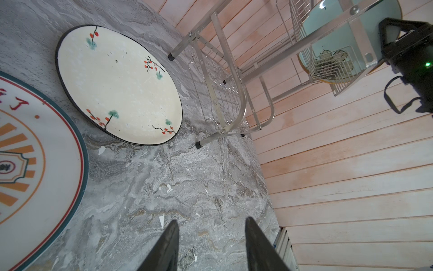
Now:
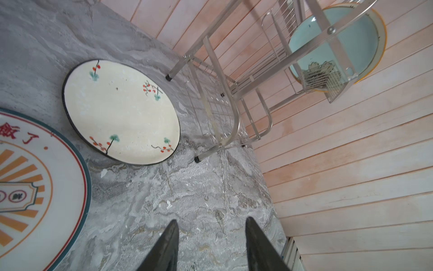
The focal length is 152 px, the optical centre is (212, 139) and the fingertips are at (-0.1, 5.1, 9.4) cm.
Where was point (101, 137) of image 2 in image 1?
[99, 112]
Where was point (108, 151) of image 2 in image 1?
[106, 126]
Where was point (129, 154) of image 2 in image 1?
[129, 133]
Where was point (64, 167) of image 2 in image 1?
[58, 140]
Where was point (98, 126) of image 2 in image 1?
[95, 99]
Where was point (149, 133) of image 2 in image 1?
[150, 113]
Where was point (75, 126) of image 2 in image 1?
[70, 95]
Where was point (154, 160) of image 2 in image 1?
[155, 141]
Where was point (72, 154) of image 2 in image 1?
[68, 127]
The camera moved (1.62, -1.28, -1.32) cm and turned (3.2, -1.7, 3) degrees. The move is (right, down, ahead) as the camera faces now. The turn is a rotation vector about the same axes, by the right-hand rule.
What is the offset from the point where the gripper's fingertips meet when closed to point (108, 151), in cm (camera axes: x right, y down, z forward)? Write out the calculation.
Match in image 1: (106, 126)
Lens distortion: small, but non-square pixels can throw off triangulation
Depth ≈ 21.9 cm
Right of the camera ≈ -15.0 cm
Down from the camera ≈ 1.5 cm
From the fingertips = (right, down, depth) − fingertips = (-15.0, 1.5, 21.9) − (-0.1, 5.1, 9.4) = (-14.9, -3.6, 12.5) cm
Between the fingers? no
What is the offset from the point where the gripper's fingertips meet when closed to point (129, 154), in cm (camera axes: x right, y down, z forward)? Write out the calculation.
Match in image 1: (129, 133)
Lens distortion: small
Without the rotation = (129, 133) rotated by (-3.2, 1.7, -3) degrees = (135, 146)
Parallax in y = 146 − 154 = -8 px, too small to triangulate
Depth ≈ 24.7 cm
Right of the camera ≈ -13.4 cm
Down from the camera ≈ 2.3 cm
From the fingertips = (right, down, depth) − fingertips = (-13.4, 2.3, 24.7) − (-0.1, 5.1, 9.4) = (-13.3, -2.8, 15.3) cm
Between the fingers? no
